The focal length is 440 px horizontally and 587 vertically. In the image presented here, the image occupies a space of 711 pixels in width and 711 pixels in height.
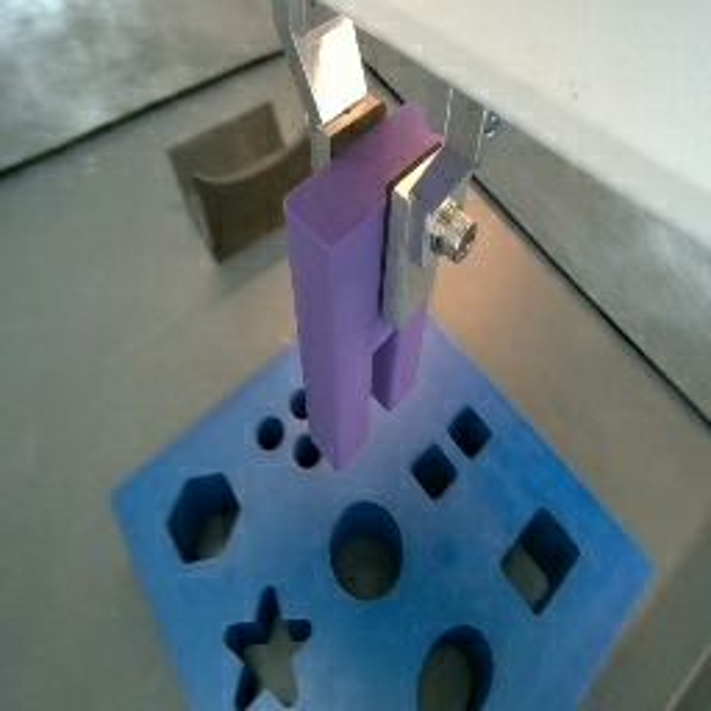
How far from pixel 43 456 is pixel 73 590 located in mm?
88

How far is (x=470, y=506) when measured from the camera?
259 mm

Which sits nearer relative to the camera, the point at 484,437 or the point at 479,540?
the point at 479,540

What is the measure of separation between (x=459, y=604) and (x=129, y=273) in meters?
0.360

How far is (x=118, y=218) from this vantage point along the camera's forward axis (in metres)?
0.447

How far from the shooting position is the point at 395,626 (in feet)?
0.756

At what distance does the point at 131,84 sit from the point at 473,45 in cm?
56.1

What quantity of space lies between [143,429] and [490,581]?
264 millimetres

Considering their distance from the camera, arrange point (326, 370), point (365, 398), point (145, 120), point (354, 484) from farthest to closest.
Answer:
point (145, 120)
point (354, 484)
point (365, 398)
point (326, 370)

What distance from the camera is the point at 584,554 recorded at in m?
0.246

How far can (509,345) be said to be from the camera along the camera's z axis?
1.221 ft

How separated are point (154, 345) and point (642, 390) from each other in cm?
40.9

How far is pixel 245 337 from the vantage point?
37.9cm

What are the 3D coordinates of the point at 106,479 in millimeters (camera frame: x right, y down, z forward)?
(-179, 67, 321)

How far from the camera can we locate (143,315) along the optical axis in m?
0.390

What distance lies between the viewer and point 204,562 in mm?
245

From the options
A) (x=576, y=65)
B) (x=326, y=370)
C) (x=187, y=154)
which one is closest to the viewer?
(x=576, y=65)

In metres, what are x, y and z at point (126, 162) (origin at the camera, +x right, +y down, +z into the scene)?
(-0.249, -0.166, 0.487)

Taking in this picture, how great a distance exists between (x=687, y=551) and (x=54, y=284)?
21.35 inches

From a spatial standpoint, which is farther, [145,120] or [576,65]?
[145,120]

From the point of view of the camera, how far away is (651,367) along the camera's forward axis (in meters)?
0.360

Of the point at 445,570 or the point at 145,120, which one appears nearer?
the point at 445,570

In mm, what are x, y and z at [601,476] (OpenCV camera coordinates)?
(188, 65, 319)
